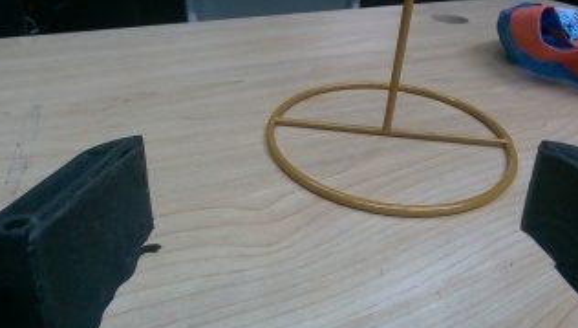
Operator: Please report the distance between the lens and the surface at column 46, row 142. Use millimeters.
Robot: 253 mm
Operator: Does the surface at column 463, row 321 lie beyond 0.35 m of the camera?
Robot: no
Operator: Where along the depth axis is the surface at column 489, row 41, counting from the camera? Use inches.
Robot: 17.2 in
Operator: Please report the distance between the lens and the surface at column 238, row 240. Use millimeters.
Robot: 184 mm
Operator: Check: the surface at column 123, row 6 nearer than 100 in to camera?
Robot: yes
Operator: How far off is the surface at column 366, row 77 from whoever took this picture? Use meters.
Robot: 0.344 m
